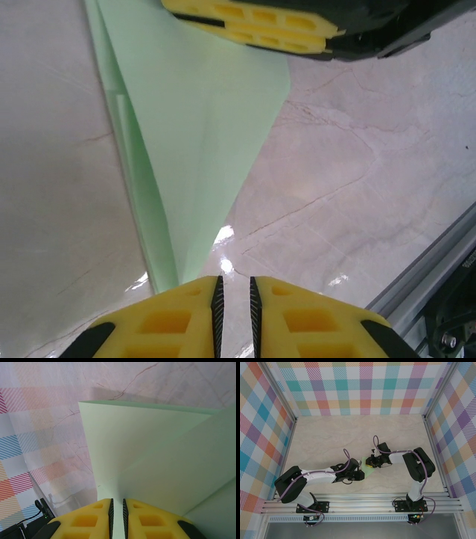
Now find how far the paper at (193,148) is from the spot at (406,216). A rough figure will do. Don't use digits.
Nineteen centimetres
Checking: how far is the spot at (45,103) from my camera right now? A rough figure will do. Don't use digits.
Ten centimetres
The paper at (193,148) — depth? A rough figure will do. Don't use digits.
Thirteen centimetres
